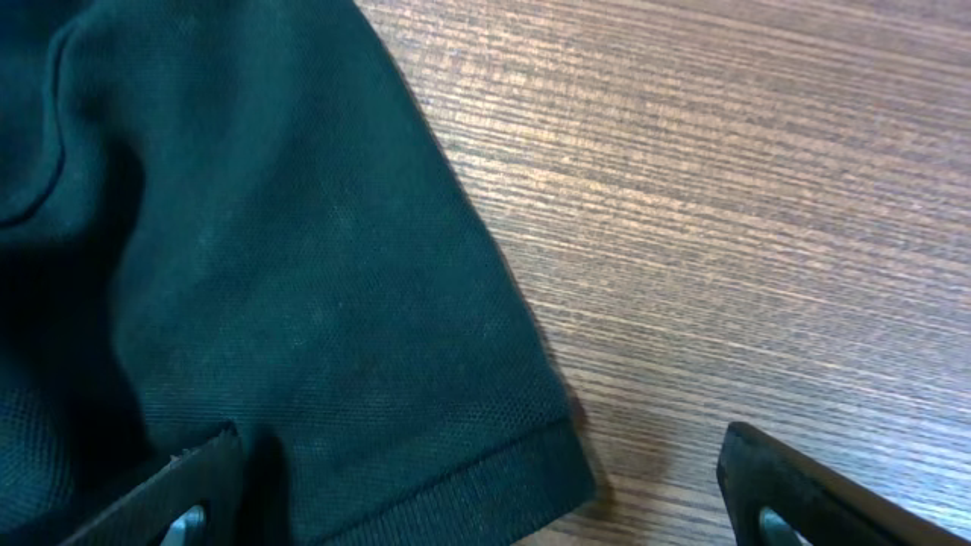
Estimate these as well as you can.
I need to point straight at the black cloth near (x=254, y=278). How much left/right, how much up/down? Roughly is fine.
Go 53mm to the left and 21mm up.
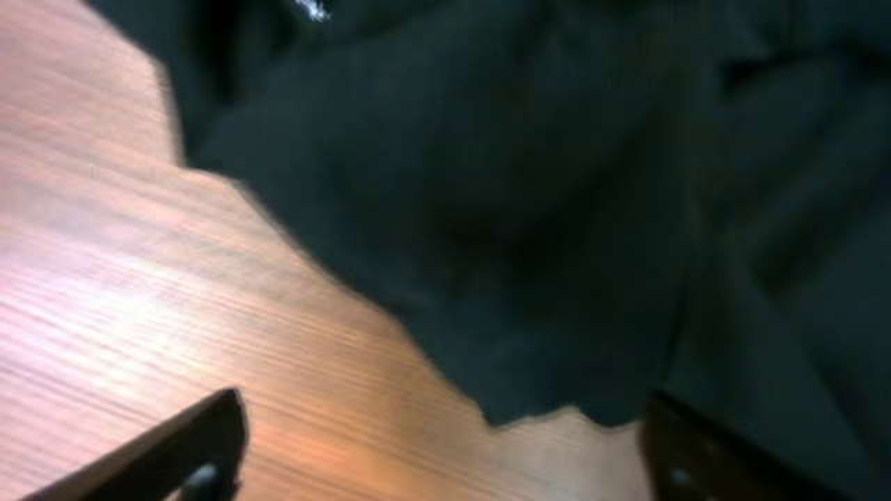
I need to point straight at the black cloth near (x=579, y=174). How much left/right, how much up/down? Roughly is fine.
Go 44mm to the right and 30mm up.
